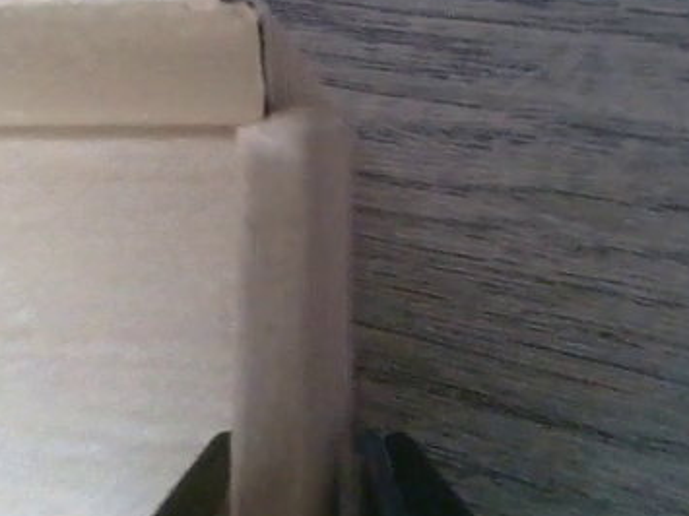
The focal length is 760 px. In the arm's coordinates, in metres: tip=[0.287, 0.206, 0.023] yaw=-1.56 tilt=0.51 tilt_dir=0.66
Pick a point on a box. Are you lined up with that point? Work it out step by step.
Box: at (16, 183)
Spot straight below the gripper: (311, 476)
Offset right in the image ≈ -0.048 m
Offset up in the image ≈ 0.037 m
Image right, in the arm's axes = (cos(yaw), sin(yaw)) = (cos(-1.56), sin(-1.56)) = (0.011, -1.000)
Image up, in the arm's axes = (-sin(yaw), cos(yaw)) = (1.000, 0.011)
Move = offset right × image right + offset up × image up = -0.048 × (0.011, -1.000) + 0.037 × (1.000, 0.011) = (0.036, 0.048) m
New position = tip + move = (0.287, 0.206) + (0.036, 0.048) = (0.323, 0.254) m
Length of the move = √(0.036² + 0.048²) = 0.060 m
Lined up (within 0.02 m)? 0.060 ≥ 0.02, so no
